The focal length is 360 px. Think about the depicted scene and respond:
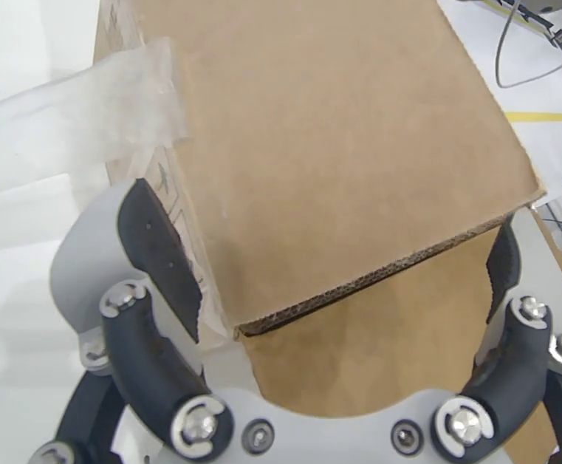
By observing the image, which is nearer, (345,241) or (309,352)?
(345,241)

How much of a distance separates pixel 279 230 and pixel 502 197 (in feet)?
0.233

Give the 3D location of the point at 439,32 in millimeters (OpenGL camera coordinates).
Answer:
(46, 59, -93)

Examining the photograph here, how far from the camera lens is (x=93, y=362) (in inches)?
3.43

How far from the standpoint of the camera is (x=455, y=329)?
19.0 cm

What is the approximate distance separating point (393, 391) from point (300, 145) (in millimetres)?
119

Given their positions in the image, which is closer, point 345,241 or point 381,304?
point 345,241

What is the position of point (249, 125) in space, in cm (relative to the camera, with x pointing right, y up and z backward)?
(-1.2, 4.0, -13.2)

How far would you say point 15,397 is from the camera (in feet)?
0.795

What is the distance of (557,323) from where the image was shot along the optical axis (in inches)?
2.97

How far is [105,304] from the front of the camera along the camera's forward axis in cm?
8.4

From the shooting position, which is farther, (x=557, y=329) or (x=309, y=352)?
(x=309, y=352)

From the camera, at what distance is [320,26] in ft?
0.374

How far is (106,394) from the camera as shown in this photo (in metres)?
0.086

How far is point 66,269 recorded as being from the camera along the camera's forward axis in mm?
89

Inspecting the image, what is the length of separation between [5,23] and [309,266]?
37.0 cm

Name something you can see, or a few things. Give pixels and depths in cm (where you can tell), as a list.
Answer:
- box [311, 92]: 11.7 cm
- tape [72, 116]

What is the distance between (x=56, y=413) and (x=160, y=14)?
0.246 m
